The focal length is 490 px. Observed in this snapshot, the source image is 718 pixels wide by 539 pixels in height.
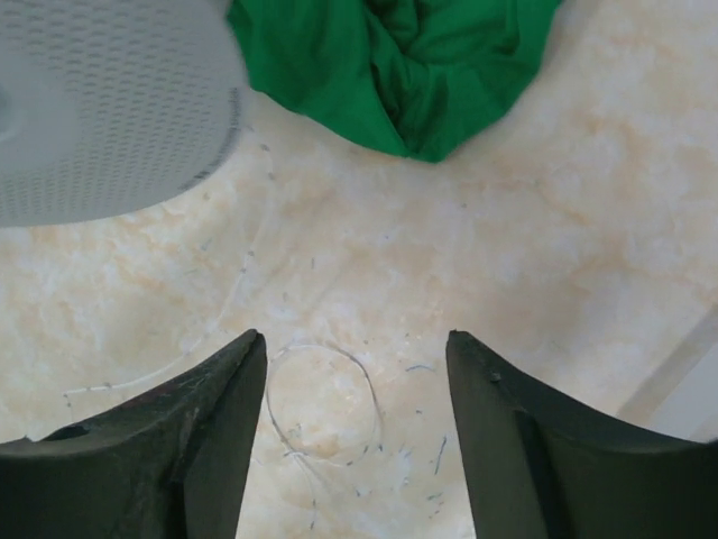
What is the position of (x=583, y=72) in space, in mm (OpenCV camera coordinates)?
(139, -121, 294)

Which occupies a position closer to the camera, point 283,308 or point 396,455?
point 396,455

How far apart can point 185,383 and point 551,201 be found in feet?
0.84

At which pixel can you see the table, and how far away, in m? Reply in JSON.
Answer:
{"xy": [626, 225], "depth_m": 0.279}

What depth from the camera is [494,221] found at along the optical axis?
304 millimetres

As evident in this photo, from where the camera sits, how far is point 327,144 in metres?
0.35

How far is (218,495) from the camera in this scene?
97 millimetres

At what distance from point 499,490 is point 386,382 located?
0.756 feet

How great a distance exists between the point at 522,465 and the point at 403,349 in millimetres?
240

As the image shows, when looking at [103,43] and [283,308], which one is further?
[283,308]

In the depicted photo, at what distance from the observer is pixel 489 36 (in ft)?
0.97

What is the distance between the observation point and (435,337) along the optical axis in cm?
31.0

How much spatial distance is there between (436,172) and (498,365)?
0.23 metres

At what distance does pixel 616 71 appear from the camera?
0.29m

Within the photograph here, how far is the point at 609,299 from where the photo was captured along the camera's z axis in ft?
0.91

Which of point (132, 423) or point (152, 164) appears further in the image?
point (152, 164)

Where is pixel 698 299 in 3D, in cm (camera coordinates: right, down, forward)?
(19.0, 1.7, 26.3)

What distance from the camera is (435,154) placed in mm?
308
